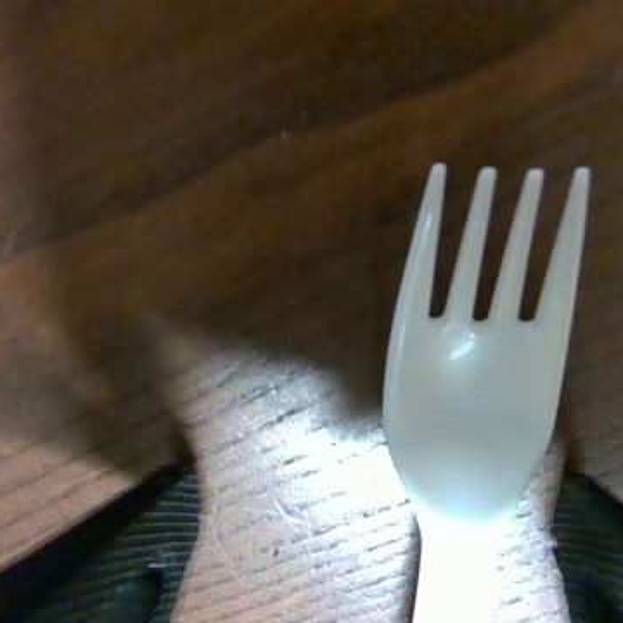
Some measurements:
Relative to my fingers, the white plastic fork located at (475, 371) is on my right.
